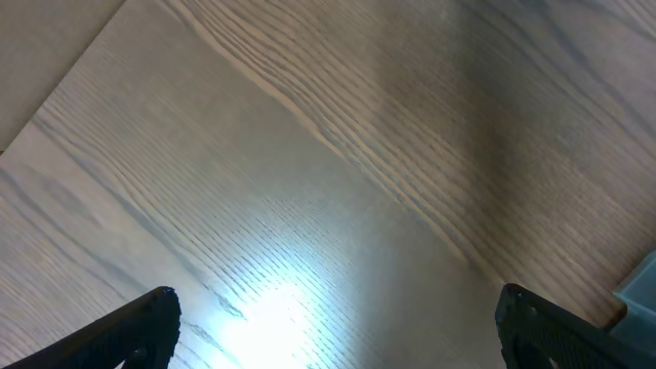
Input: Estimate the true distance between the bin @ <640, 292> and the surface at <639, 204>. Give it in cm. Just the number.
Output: 8.5
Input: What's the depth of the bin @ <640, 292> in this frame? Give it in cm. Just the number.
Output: 31.7
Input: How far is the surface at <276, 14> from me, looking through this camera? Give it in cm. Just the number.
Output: 34.9
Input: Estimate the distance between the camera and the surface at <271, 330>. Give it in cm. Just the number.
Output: 34.6
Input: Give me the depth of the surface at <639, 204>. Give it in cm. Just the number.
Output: 32.4
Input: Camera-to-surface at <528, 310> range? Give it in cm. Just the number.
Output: 7.7
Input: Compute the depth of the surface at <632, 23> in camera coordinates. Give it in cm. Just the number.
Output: 32.6
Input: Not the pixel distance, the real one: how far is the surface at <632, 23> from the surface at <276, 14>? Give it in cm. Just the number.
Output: 35.7
